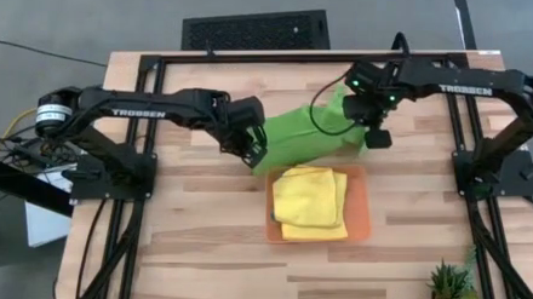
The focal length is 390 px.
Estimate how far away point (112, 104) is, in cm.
67.2
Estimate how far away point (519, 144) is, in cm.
80.0
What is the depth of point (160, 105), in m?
0.71
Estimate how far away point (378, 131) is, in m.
0.89
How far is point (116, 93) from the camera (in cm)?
68.5
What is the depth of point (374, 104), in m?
0.86
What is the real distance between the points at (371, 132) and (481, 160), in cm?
26.6
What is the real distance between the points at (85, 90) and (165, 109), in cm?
13.6
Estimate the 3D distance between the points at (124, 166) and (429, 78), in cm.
69.4
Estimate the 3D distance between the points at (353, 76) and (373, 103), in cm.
9.2
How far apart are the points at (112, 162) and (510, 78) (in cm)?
83.7
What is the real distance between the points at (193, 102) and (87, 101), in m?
0.18
